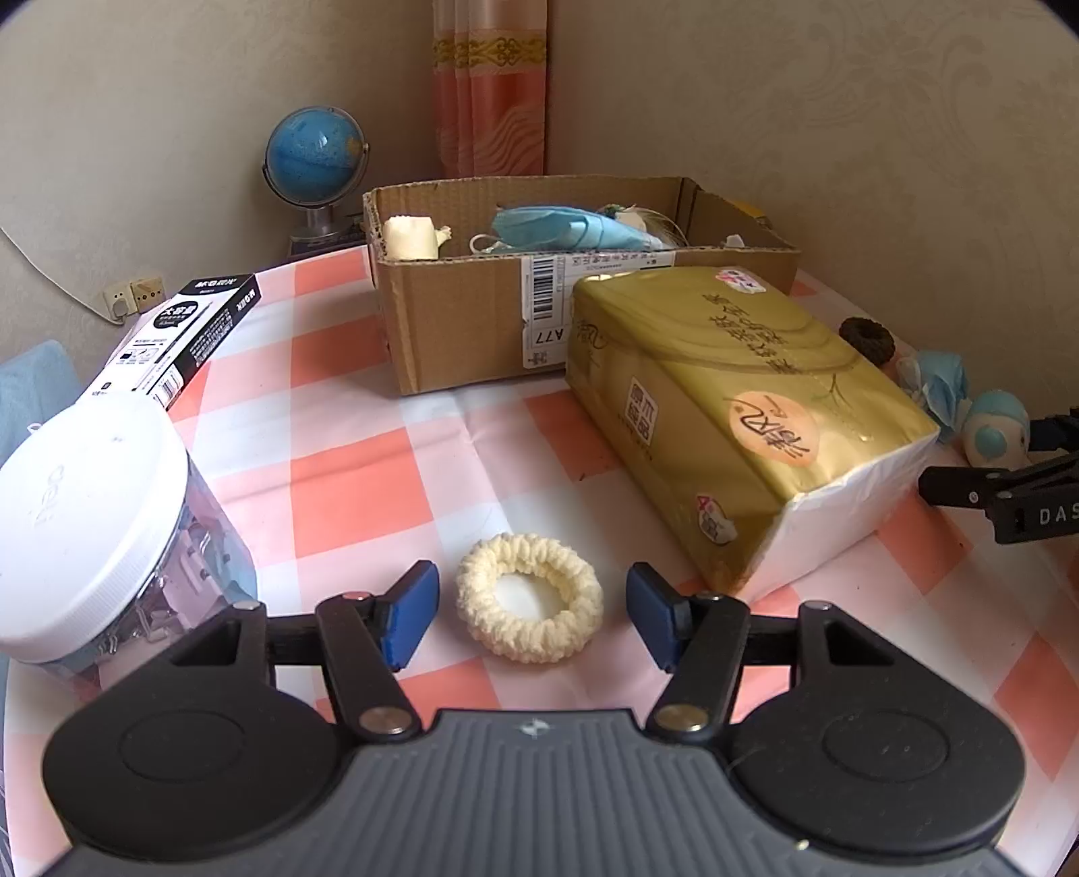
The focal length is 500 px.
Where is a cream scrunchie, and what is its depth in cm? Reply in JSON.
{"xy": [530, 602], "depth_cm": 15.3}
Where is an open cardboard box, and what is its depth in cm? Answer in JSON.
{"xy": [473, 297], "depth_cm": 20.2}
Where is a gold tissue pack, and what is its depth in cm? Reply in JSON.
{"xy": [736, 411], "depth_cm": 13.8}
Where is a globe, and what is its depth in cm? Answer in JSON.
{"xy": [313, 158], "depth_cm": 75.9}
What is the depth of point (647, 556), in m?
0.172
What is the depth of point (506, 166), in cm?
73.5
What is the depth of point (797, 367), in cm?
15.6
